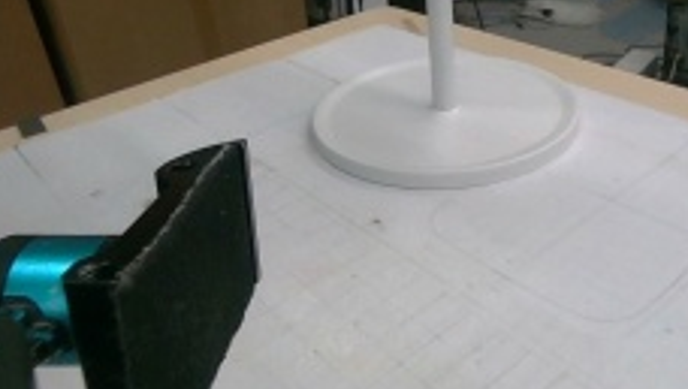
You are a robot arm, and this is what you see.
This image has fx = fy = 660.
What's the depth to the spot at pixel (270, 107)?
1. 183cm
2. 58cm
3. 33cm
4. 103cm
2. 58cm
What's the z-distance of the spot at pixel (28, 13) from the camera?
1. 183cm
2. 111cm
1. 183cm
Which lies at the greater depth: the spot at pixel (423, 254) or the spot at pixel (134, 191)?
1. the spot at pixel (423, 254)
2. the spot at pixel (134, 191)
2. the spot at pixel (134, 191)
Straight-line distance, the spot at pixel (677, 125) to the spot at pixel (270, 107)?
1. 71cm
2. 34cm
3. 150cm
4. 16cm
2. 34cm
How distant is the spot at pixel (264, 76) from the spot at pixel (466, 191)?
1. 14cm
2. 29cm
2. 29cm
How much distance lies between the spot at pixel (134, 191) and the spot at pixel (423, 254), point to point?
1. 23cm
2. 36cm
1. 23cm
